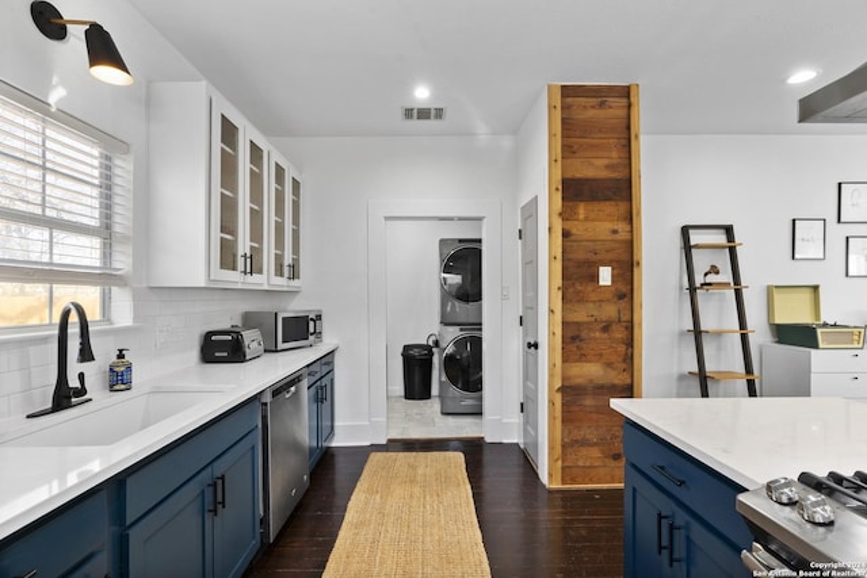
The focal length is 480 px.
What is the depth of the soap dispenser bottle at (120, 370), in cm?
203.3
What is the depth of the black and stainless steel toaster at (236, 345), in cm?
286.5
